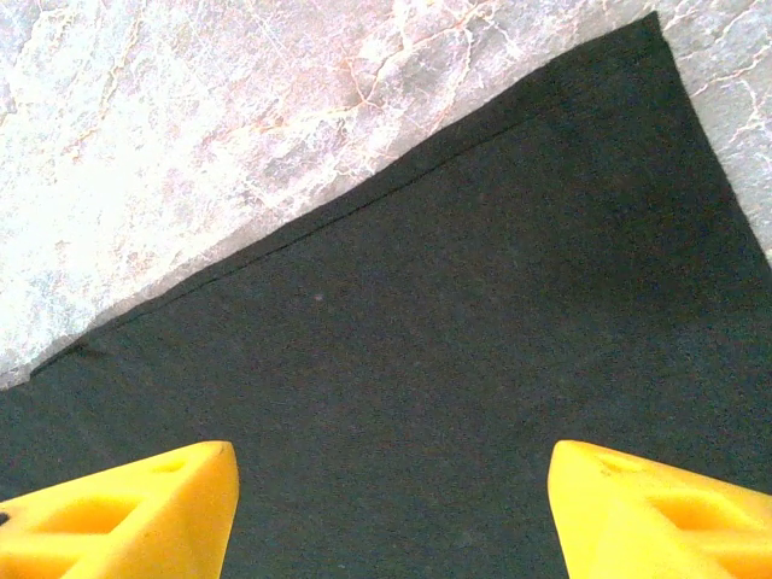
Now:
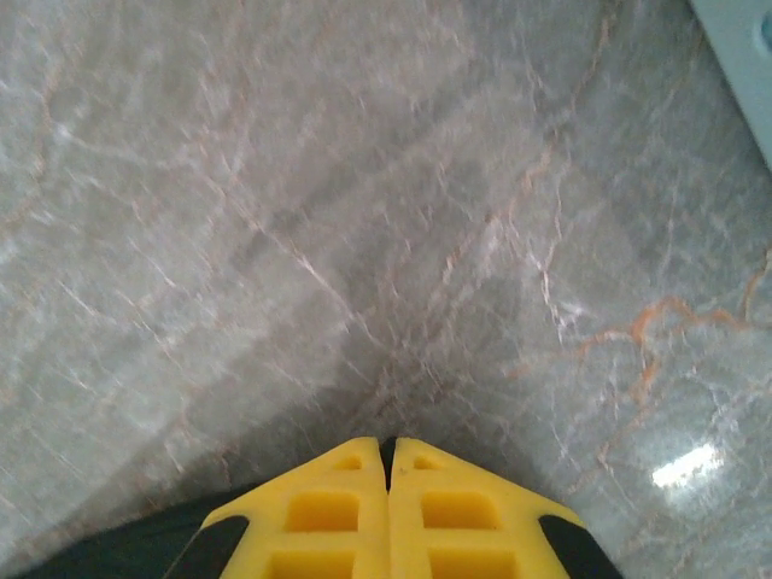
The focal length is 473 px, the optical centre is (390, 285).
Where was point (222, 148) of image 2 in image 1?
out of view
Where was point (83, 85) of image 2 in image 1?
out of view
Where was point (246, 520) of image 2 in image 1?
on the gripper
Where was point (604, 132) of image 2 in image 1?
out of view
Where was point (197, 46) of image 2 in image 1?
out of view
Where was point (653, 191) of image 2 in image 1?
out of view
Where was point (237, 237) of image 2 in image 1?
out of view
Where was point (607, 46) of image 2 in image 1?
out of view
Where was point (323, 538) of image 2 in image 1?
on the gripper
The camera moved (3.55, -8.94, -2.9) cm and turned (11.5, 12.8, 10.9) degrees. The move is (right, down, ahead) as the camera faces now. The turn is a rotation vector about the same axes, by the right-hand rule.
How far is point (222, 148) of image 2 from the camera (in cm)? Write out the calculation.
Same point in image 1: out of view, so can't triangulate
Depth ≈ 13.0 cm
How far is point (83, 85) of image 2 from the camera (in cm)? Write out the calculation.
Same point in image 1: out of view, so can't triangulate
Depth ≈ 13.0 cm
